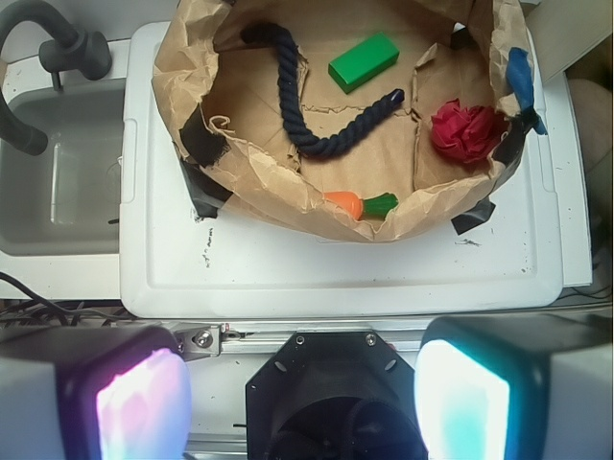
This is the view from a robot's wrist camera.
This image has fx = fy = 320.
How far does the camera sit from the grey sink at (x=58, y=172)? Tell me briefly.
The z-distance from the camera to the grey sink at (x=58, y=172) is 33.4 cm.
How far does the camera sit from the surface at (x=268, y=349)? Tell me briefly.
The z-distance from the camera to the surface at (x=268, y=349) is 27.4 cm.
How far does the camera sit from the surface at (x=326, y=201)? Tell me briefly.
The z-distance from the camera to the surface at (x=326, y=201) is 16.0 cm.
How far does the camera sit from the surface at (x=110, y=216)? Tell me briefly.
The z-distance from the camera to the surface at (x=110, y=216) is 32.1 cm.
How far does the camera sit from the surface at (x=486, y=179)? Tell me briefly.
The z-distance from the camera to the surface at (x=486, y=179) is 16.4 cm.
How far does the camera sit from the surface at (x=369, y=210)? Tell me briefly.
The z-distance from the camera to the surface at (x=369, y=210) is 26.9 cm.
